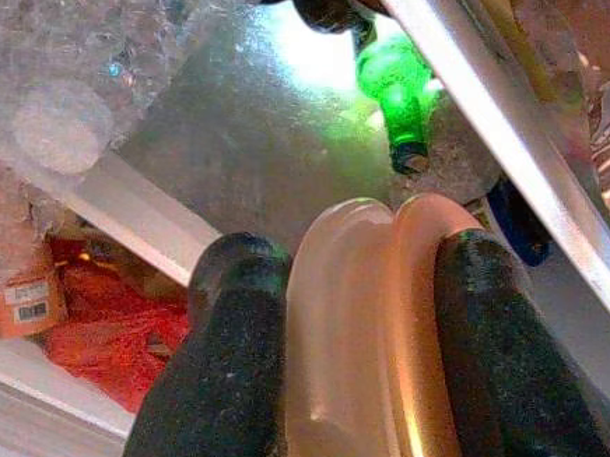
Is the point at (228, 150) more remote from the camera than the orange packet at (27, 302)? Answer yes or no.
yes

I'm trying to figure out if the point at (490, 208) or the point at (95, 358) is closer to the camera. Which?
the point at (95, 358)

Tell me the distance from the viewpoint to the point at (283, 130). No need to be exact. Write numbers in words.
twenty-one inches

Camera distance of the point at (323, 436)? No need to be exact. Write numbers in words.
three inches

